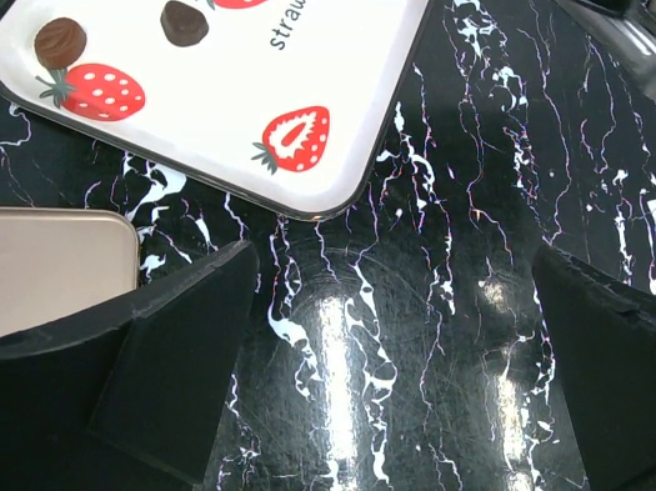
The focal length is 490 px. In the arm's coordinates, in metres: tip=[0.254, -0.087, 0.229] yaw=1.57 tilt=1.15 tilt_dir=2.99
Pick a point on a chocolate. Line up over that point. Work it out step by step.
Chocolate: at (59, 44)
Going straight down, the gripper lands at: (296, 295)
Error right in the picture ~ -0.170 m
Error up in the picture ~ 0.159 m
Picture right, in the arm's axes = (cos(yaw), sin(yaw)) = (cos(1.57), sin(1.57)) = (0.001, 1.000)
Picture up, in the arm's axes = (-sin(yaw), cos(yaw)) = (-1.000, 0.001)
Move = error right * picture right + error up * picture up = -0.170 * (0.001, 1.000) + 0.159 * (-1.000, 0.001) = (-0.159, -0.170) m
New position = tip + move = (0.254, -0.087) + (-0.159, -0.170) = (0.095, -0.257) m
Length of the move = sqrt((-0.159)**2 + (-0.170)**2) = 0.233 m
Already lined up (within 0.02 m)? 0.233 >= 0.02, so no
